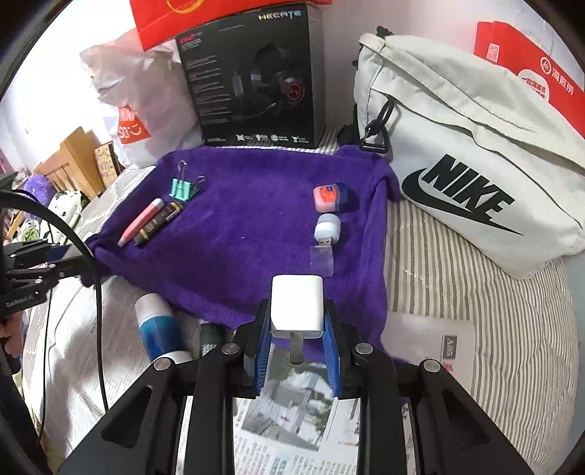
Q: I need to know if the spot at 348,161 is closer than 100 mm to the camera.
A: No.
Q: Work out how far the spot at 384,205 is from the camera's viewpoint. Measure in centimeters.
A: 20.1
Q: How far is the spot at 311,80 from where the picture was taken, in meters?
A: 0.238
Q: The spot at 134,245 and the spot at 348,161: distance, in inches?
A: 11.4
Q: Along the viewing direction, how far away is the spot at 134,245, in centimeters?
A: 23.7
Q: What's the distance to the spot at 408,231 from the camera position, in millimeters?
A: 224
